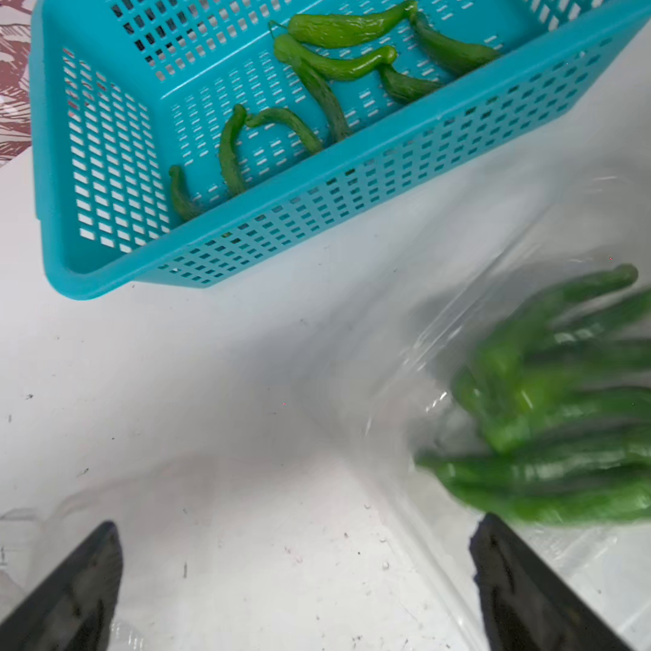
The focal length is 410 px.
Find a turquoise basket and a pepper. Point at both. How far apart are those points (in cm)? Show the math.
Turquoise basket: pixel (151, 40), depth ≈ 34.7 cm
Pepper: pixel (325, 30), depth ≈ 31.4 cm
Offset in the image plane ≈ 14.6 cm
Depth offset = 34.7 − 31.4 = 3.3 cm
Distance = √(offset in the image plane² + depth offset²) = √(14.6² + 3.3²) = 15.0 cm
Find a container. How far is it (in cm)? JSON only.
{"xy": [650, 572], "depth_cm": 18.5}
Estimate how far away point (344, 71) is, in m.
0.30
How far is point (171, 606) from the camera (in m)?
0.25
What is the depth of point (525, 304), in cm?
22.9
